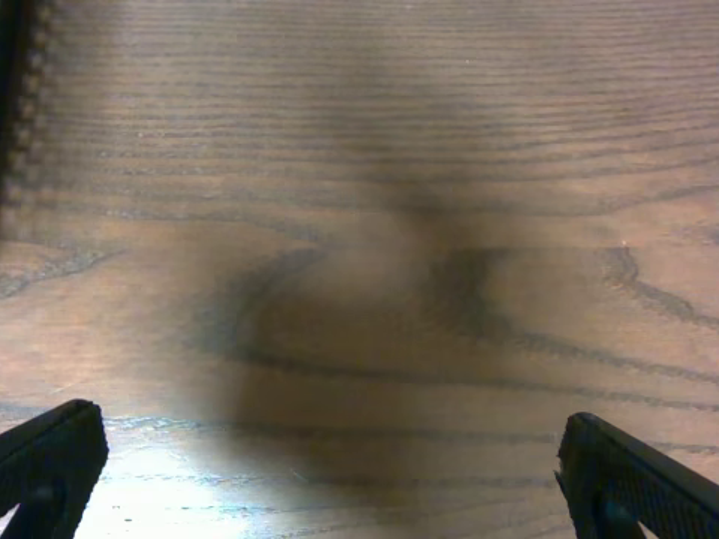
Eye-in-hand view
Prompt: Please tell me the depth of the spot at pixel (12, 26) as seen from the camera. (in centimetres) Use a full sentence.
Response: Along the camera's viewing axis, the spot at pixel (12, 26) is 20.2 centimetres out.

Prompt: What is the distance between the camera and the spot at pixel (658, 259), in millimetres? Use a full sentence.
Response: Seen from the camera, the spot at pixel (658, 259) lies at a depth of 220 millimetres.

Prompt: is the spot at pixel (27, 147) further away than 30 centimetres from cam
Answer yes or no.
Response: no

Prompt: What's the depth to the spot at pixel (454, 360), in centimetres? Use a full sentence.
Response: The spot at pixel (454, 360) appears at a camera distance of 19.5 centimetres.

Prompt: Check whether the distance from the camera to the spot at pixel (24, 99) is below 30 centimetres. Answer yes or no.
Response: yes

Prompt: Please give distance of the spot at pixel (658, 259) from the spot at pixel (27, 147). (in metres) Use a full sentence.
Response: The straight-line distance between the spot at pixel (658, 259) and the spot at pixel (27, 147) is 0.274 metres.

